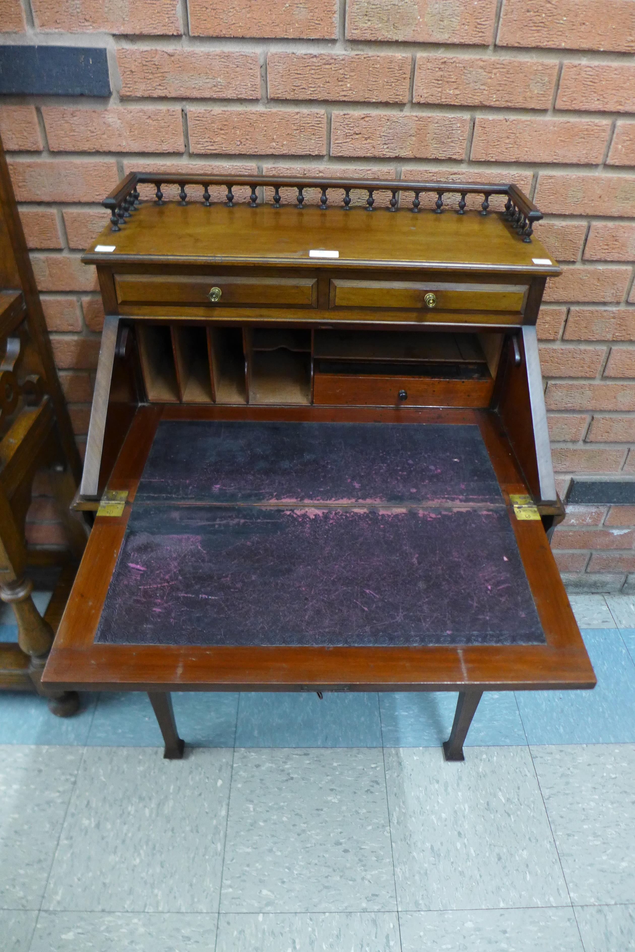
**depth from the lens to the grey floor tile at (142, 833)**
148 centimetres.

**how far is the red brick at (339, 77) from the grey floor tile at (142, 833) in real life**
126 centimetres.

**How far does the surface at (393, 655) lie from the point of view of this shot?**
113 centimetres.

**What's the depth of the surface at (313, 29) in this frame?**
136 centimetres.

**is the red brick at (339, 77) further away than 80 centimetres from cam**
Yes.

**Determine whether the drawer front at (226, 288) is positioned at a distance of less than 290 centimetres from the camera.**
Yes.

